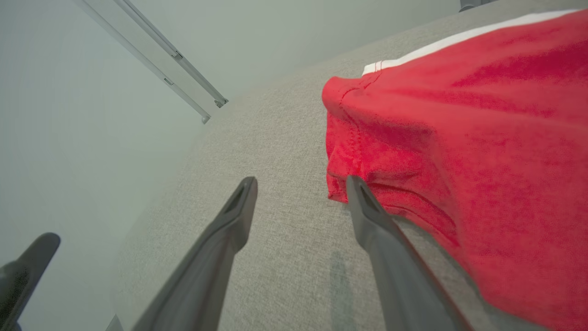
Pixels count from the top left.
the depth at pixel (255, 92)?
A: 49cm B: 168cm C: 91cm
Answer:
A
Depth estimate for pixel (279, 251), please.
A: 18cm B: 36cm C: 9cm
Answer:
A
Identify the one closer to the camera: pixel (288, 25) or pixel (163, 312).
A: pixel (163, 312) B: pixel (288, 25)
Answer:
A
